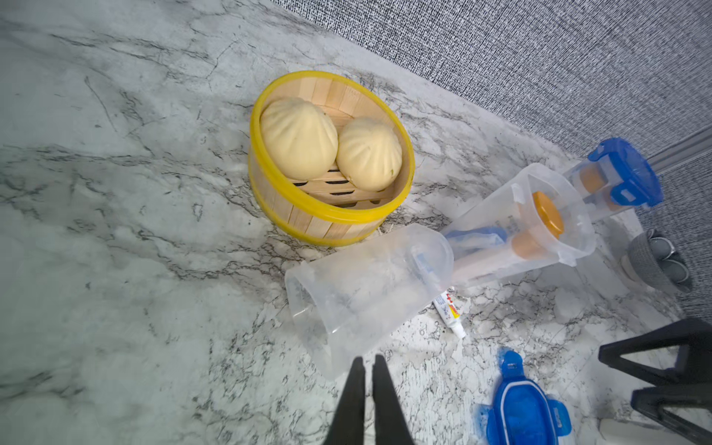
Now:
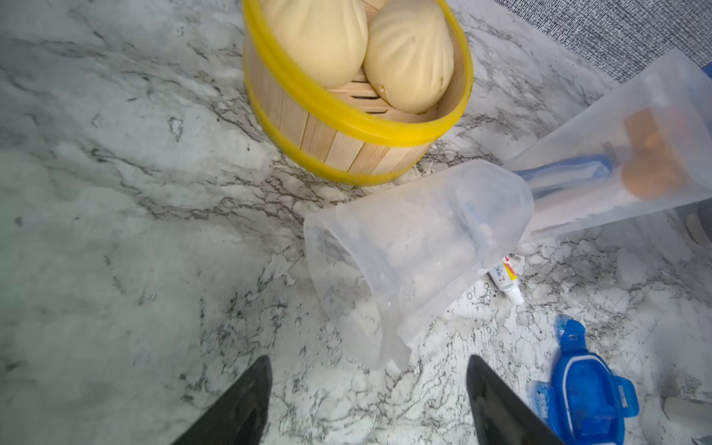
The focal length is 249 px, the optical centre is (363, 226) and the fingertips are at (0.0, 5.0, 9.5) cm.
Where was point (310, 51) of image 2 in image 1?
[296, 161]
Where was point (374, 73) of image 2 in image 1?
[343, 166]
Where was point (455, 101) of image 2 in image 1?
[402, 185]
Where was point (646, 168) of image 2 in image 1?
[522, 240]
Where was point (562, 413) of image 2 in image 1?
[501, 431]
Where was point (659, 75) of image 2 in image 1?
[518, 183]
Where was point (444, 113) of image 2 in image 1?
[395, 194]
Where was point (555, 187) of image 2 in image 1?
[477, 247]
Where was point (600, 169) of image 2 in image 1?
[497, 239]
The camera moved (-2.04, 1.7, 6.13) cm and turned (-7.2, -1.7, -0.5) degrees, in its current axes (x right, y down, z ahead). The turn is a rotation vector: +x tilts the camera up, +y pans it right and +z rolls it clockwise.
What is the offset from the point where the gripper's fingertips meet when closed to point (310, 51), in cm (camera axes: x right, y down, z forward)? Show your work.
In image 1: (296, 161)
Lens distortion: small
With the camera's turn undone = (296, 161) rotated by (7.2, 1.7, 0.5) degrees = (302, 126)
Parallax in y = 126 − 51 = 75 px
Pixels from centre = 126 − 226 = -100 px
Depth = (focal length × move down − pixels from centre × move ahead) / parallax = (249 × 1.7 − (-100) × 6.13) / 75 = (423.3 − (-613)) / 75 = 1036.3 / 75 = 13.8 cm
Right of the camera ≈ -3.0 cm
Down from the camera ≈ -9.1 cm
Offset = (right, down, depth) − fingertips = (-3.0, -9.1, 13.8) − (0.0, 5.0, 9.5) = (-3.0, -14.1, 4.3) cm
Between the fingers? no
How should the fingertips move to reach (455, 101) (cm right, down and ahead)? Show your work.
In image 1: (402, 185)
Lens distortion: small
With the camera's turn undone = (402, 185) rotated by (7.2, 1.7, 0.5) degrees = (411, 152)
Parallax in y = 152 − 101 = 51 px
Pixels from centre = 152 − 226 = -74 px
Depth = (focal length × move down − pixels from centre × move ahead) / parallax = (249 × 1.7 − (-74) × 6.13) / 51 = (423.3 − (-453.62)) / 51 = 876.92 / 51 = 17.2 cm
Right of the camera ≈ 6.4 cm
Down from the camera ≈ -8.1 cm
Offset = (right, down, depth) − fingertips = (6.4, -8.1, 17.2) − (0.0, 5.0, 9.5) = (6.4, -13.1, 7.7) cm
Between the fingers? no
